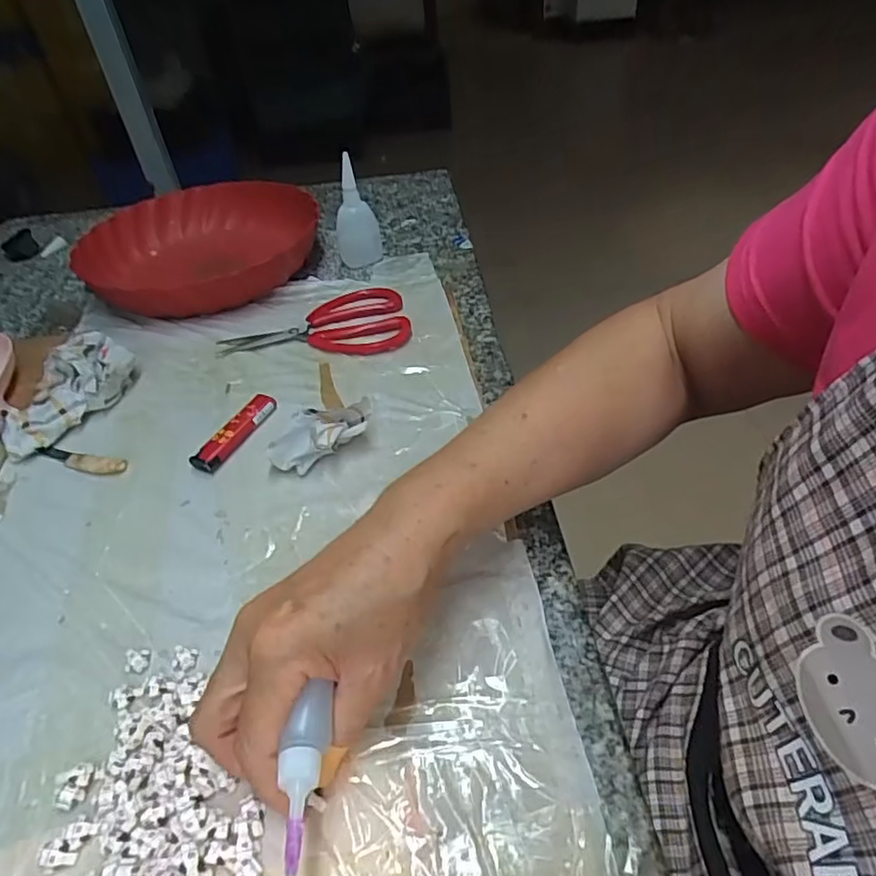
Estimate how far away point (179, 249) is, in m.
0.62
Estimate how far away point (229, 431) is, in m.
0.43
